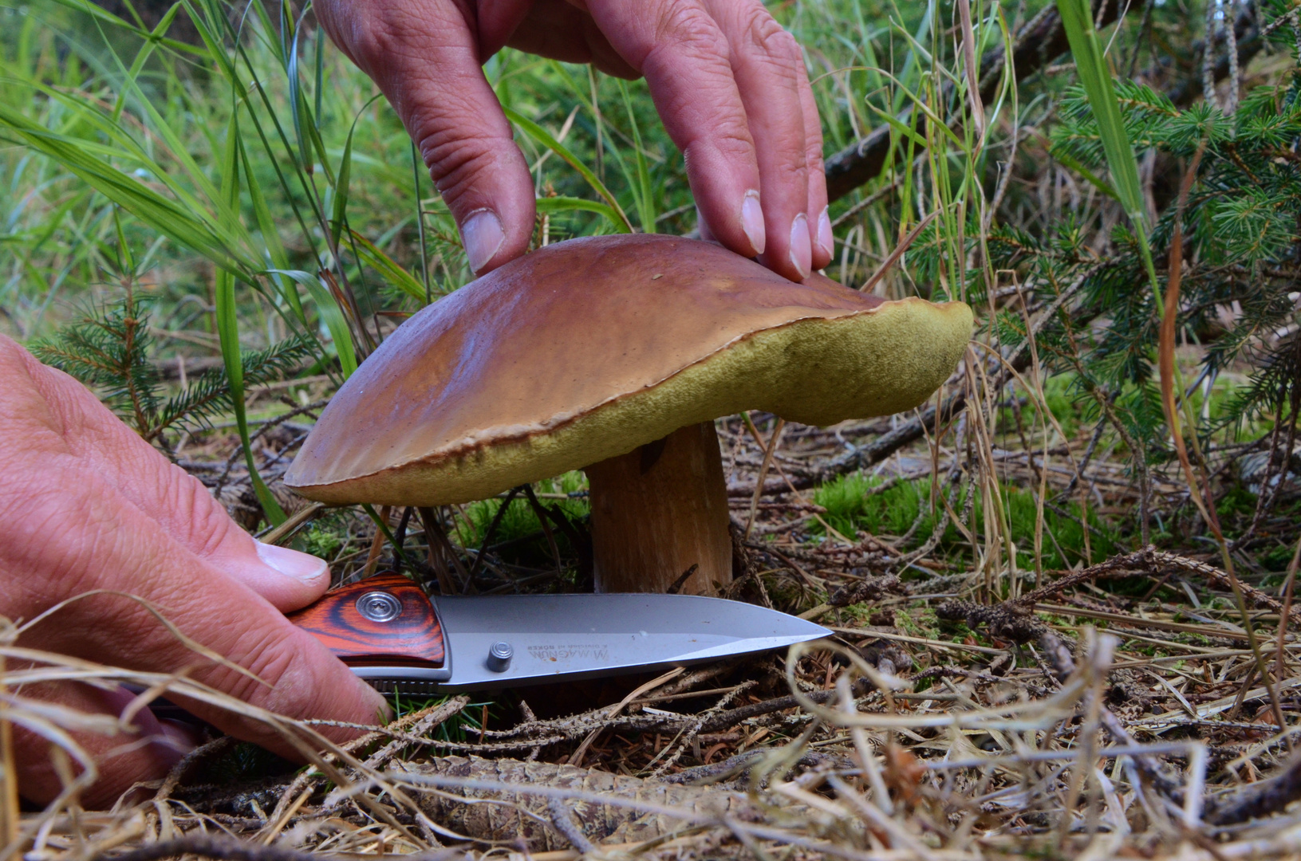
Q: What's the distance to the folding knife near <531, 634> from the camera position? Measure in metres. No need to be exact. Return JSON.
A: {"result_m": 0.21}
